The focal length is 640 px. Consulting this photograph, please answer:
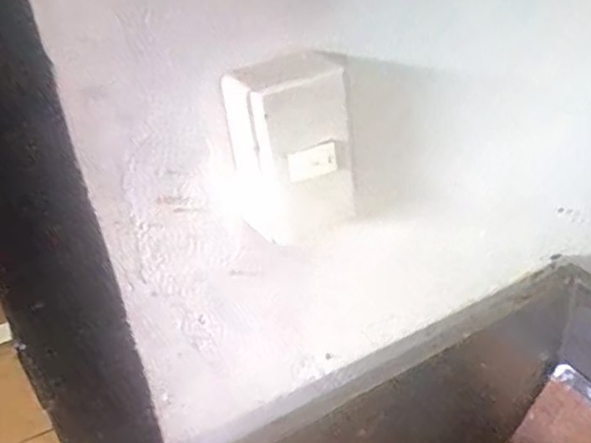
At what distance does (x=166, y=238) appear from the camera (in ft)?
1.588

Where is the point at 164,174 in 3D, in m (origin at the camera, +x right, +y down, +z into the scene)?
(-0.093, -0.034, 0.463)

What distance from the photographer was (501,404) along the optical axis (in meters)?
0.764

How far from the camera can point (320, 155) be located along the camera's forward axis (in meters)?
0.451

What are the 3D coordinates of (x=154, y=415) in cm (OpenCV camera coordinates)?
(-12.0, 16.6, 55.6)

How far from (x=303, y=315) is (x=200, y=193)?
6.74 inches

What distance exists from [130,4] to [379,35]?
0.224 meters

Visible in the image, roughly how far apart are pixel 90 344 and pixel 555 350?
0.544 meters

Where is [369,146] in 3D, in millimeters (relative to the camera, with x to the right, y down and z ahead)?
(61, -62, 534)

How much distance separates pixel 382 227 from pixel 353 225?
3.7 centimetres

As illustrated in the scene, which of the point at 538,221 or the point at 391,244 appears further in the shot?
the point at 538,221

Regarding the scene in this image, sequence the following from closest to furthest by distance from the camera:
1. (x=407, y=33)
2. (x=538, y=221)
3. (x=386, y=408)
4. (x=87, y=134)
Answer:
(x=87, y=134) < (x=407, y=33) < (x=386, y=408) < (x=538, y=221)

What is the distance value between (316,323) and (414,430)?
19.0 cm

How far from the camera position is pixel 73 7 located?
1.228 ft

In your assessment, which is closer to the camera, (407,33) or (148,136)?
(148,136)

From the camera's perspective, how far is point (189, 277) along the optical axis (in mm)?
508

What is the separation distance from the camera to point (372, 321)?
2.081 ft

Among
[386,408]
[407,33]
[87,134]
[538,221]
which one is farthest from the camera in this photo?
[538,221]

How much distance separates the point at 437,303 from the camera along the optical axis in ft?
2.218

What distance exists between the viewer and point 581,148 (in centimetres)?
70.0

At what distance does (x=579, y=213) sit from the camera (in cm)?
74.2

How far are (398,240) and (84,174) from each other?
0.297 meters

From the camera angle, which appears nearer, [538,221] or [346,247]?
[346,247]
